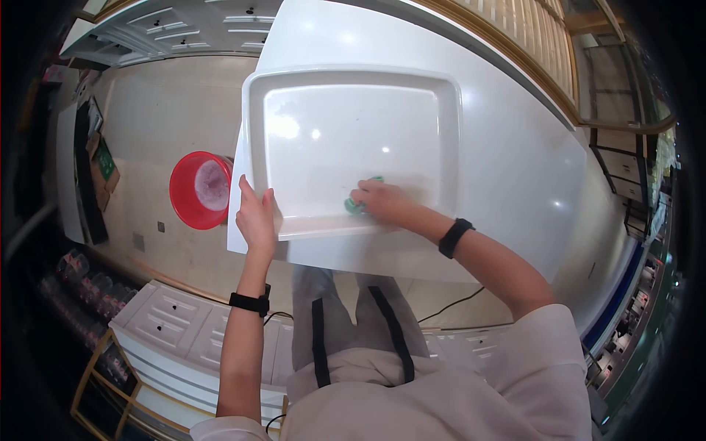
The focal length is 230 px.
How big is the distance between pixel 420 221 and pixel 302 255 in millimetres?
259

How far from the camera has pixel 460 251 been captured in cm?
28.0

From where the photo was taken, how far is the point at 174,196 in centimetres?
79.1

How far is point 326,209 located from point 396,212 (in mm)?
146

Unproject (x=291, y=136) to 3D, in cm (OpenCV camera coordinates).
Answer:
(-10.6, -16.2, 40.1)

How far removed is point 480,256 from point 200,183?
1186mm

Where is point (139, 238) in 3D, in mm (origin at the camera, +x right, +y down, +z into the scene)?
(-1442, 115, 1071)

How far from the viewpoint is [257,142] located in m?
0.388

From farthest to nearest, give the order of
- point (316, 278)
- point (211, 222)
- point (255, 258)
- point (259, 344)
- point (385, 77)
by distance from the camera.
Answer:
point (211, 222), point (316, 278), point (385, 77), point (255, 258), point (259, 344)

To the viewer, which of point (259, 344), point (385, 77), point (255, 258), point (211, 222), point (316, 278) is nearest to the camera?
point (259, 344)

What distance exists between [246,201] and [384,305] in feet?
1.304

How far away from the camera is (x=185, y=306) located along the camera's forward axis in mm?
1073

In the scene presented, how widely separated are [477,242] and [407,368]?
0.903 feet

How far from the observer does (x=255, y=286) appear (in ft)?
1.066

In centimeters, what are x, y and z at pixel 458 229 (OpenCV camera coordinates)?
(16.1, 1.1, 30.0)

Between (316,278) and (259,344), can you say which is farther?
(316,278)

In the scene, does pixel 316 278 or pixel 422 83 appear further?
pixel 316 278

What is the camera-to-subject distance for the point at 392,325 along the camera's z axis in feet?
1.539

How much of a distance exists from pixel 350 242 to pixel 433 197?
0.205 metres

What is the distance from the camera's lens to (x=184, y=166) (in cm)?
77.8

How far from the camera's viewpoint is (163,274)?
43.54 inches

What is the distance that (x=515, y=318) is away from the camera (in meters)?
0.190

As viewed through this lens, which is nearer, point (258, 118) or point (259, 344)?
point (259, 344)
